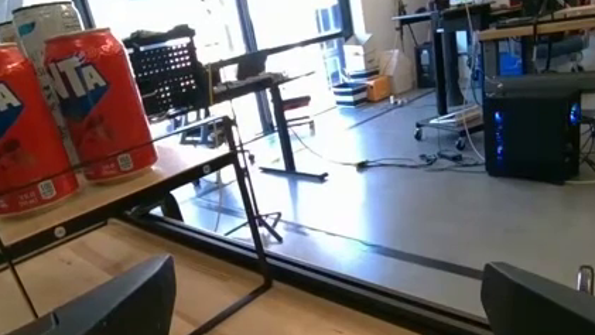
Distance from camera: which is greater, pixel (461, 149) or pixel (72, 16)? Looks like pixel (461, 149).
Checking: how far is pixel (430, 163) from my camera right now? About 3.5 metres.
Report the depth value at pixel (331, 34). It's 5.3 metres away.
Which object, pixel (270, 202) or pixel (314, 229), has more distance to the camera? Pixel (270, 202) is further.
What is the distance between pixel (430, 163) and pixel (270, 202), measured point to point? It comes to 1.2 metres.
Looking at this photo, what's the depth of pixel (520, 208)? It's roughly 2.5 metres from the lens.
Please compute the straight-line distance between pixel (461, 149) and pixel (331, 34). That's roughly 2.3 metres.
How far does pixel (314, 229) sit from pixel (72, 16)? Best guess: 2.4 metres.
